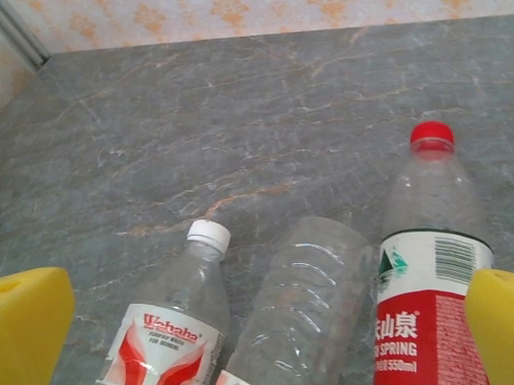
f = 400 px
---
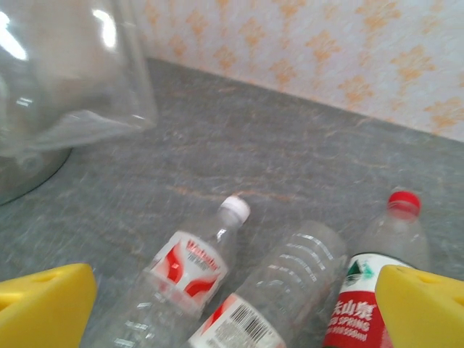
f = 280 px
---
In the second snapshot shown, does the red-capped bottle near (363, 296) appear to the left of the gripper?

no

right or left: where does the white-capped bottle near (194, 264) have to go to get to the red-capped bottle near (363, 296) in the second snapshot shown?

right

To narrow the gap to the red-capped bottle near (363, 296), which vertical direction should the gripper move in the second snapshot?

down

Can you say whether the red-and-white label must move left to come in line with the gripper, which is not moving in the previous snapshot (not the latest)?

no

